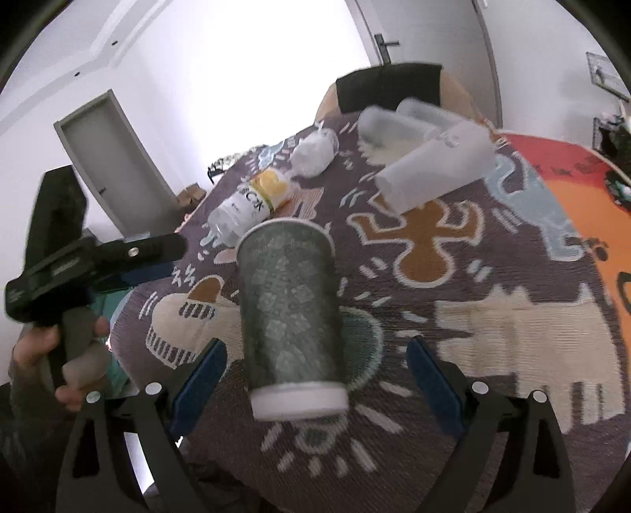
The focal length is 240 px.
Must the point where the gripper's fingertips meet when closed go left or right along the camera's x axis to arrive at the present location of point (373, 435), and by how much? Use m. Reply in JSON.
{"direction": "right", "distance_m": 0.038}

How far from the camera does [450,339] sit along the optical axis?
157 mm

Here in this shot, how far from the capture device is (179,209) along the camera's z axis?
2549 millimetres

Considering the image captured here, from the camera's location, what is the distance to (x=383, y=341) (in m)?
0.179

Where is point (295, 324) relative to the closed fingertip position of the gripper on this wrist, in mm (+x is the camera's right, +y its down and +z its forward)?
(-12, -6, 9)

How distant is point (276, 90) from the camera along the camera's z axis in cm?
149.4

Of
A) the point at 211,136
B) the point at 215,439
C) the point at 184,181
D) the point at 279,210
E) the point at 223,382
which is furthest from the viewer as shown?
the point at 184,181

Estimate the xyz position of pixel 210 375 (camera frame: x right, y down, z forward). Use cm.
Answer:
(-4.7, 4.7, 9.4)

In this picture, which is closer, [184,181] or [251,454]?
[251,454]

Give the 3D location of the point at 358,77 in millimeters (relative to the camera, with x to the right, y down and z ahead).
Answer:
(129, -575, 542)

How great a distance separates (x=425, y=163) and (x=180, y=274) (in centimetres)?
39.4

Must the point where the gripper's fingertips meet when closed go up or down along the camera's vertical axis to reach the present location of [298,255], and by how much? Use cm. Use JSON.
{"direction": "up", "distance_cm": 4.7}

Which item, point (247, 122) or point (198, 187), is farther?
point (198, 187)

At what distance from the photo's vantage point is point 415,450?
0.377ft

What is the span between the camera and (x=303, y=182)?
16.73 inches

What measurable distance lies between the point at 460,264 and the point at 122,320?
511mm

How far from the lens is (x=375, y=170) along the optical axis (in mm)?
371

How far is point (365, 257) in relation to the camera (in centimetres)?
24.7

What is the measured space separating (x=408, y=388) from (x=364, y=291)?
0.320 ft

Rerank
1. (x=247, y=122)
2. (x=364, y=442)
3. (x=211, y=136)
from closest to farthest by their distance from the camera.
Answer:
(x=364, y=442) < (x=247, y=122) < (x=211, y=136)

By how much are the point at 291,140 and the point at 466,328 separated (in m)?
0.617

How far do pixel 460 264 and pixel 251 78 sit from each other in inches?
81.14

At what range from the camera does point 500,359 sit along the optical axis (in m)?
0.128

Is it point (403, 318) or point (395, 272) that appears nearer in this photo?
point (403, 318)

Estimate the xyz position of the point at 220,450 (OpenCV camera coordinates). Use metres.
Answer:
(-0.081, 0.155, 0.153)

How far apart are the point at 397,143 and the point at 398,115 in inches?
2.19

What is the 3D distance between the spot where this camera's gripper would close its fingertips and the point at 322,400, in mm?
35
